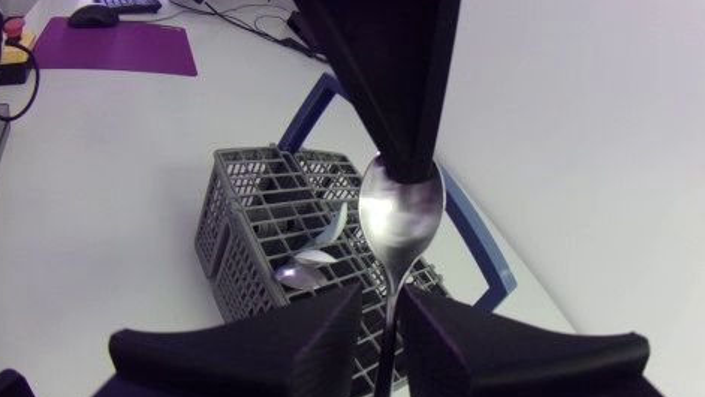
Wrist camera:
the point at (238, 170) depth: 10.8 inches
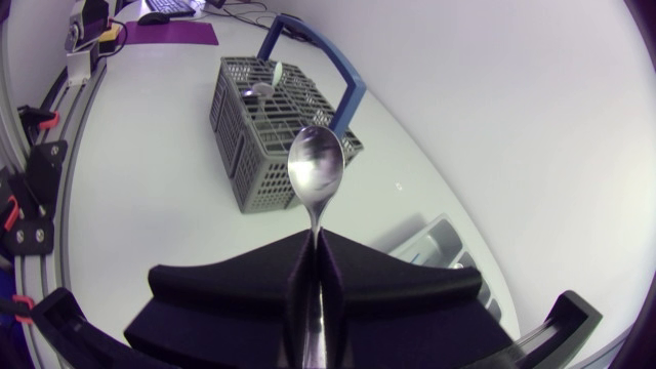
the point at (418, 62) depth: 27.4 inches
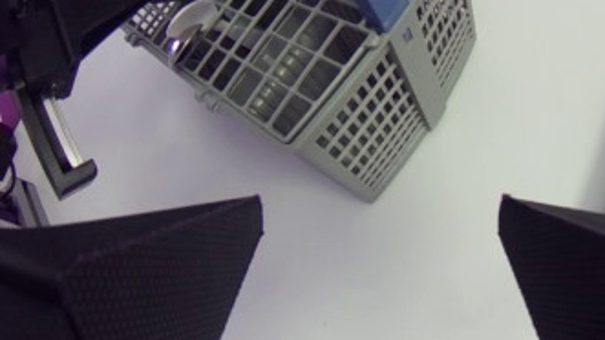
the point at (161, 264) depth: 2.7 inches
